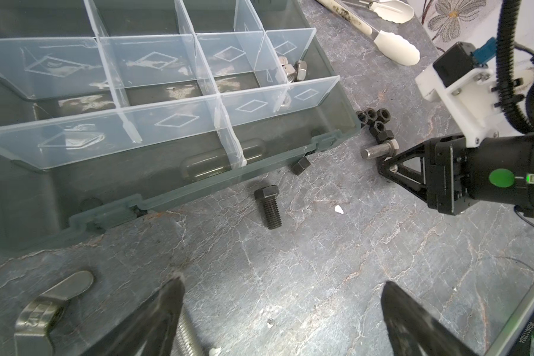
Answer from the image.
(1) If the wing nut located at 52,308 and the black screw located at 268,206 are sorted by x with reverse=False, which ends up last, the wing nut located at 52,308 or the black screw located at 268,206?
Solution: the black screw
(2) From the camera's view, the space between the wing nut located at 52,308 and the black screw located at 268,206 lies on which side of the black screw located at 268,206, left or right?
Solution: left
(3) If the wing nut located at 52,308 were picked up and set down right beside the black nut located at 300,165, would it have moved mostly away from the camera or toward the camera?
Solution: away from the camera
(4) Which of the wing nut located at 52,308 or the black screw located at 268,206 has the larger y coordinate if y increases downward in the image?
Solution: the wing nut
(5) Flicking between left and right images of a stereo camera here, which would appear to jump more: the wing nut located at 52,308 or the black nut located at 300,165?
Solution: the wing nut
